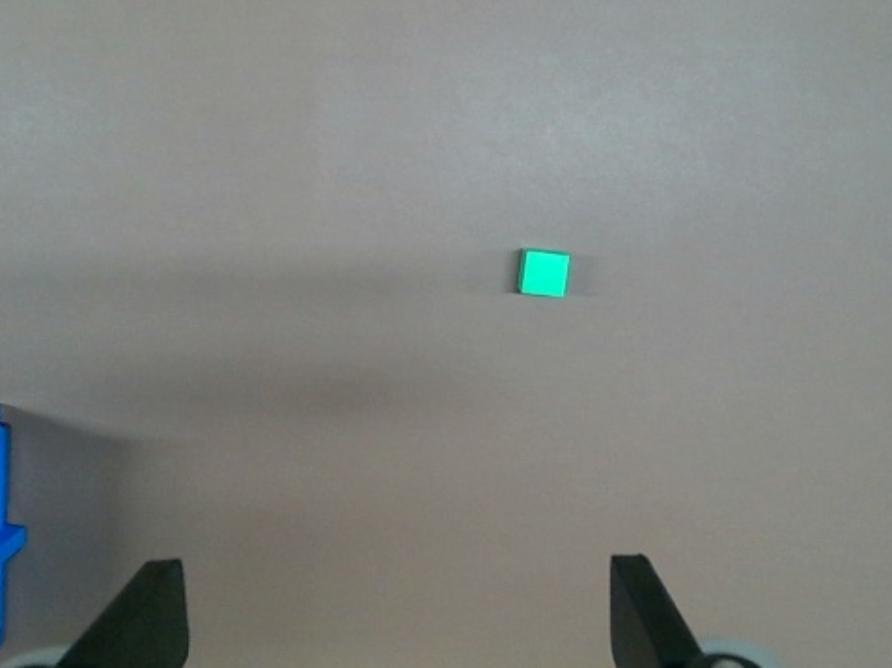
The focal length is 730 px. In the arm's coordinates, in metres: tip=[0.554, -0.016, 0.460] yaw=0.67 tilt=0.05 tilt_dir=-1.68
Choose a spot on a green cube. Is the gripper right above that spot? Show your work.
Green cube: at (543, 269)
Where the gripper would land: (447, 292)
Error right in the picture ≈ 0.079 m
Error up in the picture ≈ 0.023 m
Picture right, in the arm's axes = (cos(yaw), sin(yaw)) = (cos(0.67), sin(0.67)) = (0.784, 0.621)
Picture up, in the arm's axes = (-sin(yaw), cos(yaw)) = (-0.621, 0.784)
Move = error right · picture right + error up · picture up = 0.079 · (0.784, 0.621) + 0.023 · (-0.621, 0.784) = (0.048, 0.067) m
Target = tip + move = (0.554, -0.016) + (0.048, 0.067) = (0.602, 0.051) m
Distance to move = √(0.048² + 0.067²) = 0.082 m
Lined up (within 0.02 m)? 0.082 ≥ 0.02, so no
